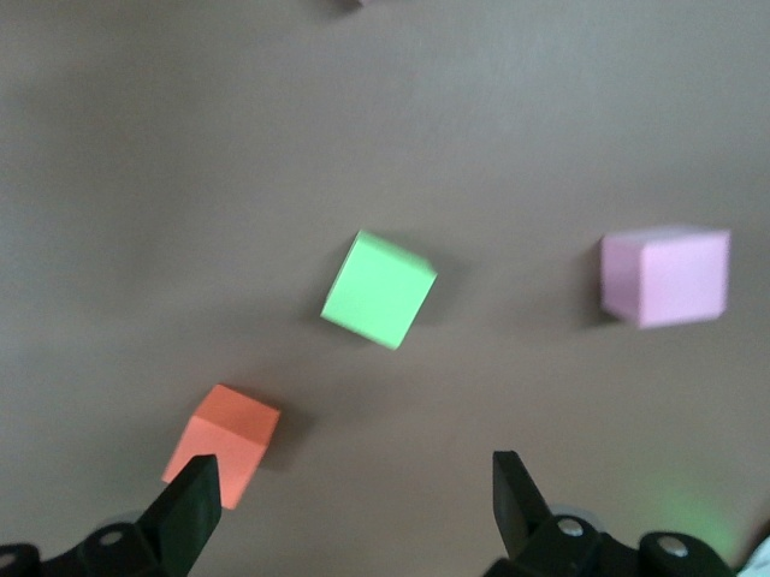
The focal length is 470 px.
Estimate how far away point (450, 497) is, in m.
0.423
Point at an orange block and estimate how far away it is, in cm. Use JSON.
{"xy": [223, 441], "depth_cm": 32.8}
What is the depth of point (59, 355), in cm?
38.3
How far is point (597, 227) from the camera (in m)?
0.373
